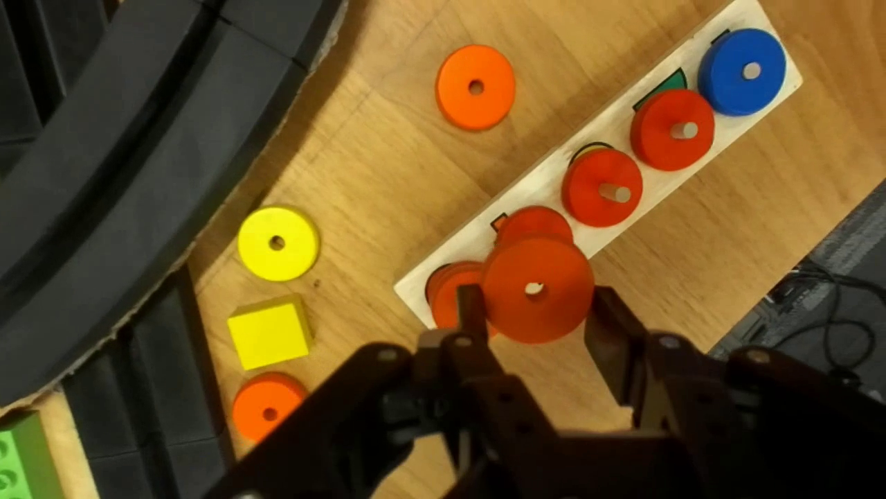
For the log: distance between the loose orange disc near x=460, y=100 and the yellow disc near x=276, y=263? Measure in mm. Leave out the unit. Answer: 115
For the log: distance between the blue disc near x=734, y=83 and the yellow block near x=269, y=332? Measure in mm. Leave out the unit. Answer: 242
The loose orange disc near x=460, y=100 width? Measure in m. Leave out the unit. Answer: 0.036
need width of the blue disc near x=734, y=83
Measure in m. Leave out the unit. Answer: 0.038
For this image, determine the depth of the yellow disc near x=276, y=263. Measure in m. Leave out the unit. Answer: 0.241
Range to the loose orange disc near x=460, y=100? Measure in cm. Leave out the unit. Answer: 23.2
